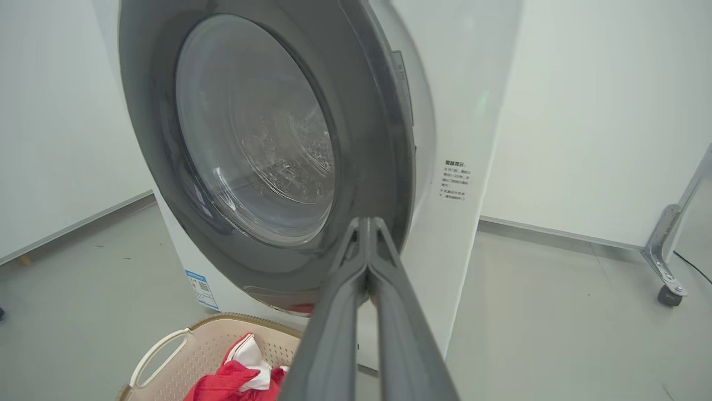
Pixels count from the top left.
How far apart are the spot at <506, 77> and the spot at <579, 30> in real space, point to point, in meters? about 0.612 m
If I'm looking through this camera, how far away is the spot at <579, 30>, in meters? about 0.598 m
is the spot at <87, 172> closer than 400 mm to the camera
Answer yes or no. no
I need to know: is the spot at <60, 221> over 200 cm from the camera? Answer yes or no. no
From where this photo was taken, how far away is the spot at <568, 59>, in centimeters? about 63.2 cm
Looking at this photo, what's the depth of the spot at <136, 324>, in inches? about 25.0 in
